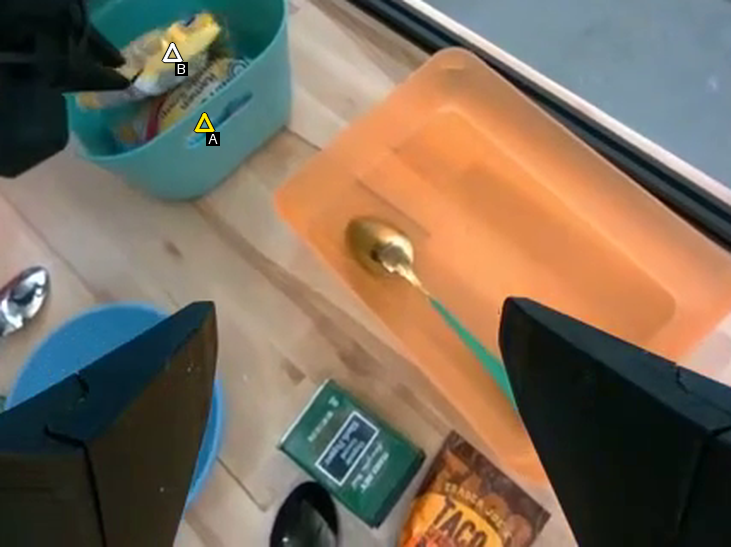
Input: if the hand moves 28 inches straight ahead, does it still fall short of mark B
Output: no
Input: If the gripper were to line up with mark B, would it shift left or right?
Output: left
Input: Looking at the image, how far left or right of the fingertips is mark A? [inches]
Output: left 4 inches
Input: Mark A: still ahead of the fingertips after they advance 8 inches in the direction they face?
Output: yes
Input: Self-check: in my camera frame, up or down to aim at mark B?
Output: up
